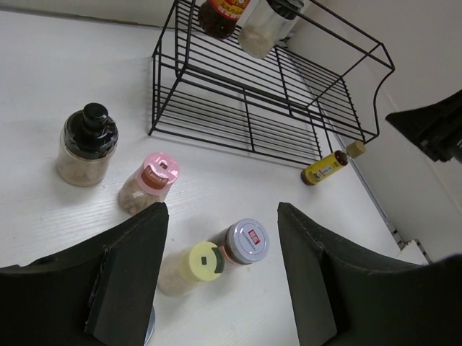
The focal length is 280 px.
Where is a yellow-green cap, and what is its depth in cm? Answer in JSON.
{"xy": [203, 262], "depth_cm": 33.2}
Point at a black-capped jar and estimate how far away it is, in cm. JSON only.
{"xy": [89, 138], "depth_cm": 32.3}
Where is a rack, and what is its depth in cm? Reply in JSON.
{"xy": [255, 113], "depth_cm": 67.6}
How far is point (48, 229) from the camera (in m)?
0.354
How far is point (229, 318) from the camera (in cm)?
42.8
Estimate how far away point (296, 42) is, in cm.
95.8
